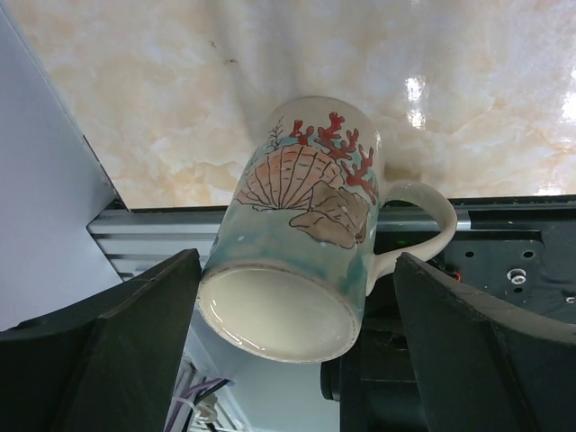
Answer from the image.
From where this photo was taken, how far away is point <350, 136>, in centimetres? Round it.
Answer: 20 cm
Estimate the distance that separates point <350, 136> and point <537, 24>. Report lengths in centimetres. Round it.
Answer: 11 cm
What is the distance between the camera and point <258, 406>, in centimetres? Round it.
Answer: 57 cm
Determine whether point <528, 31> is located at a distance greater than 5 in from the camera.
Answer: yes
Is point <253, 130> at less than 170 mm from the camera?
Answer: no
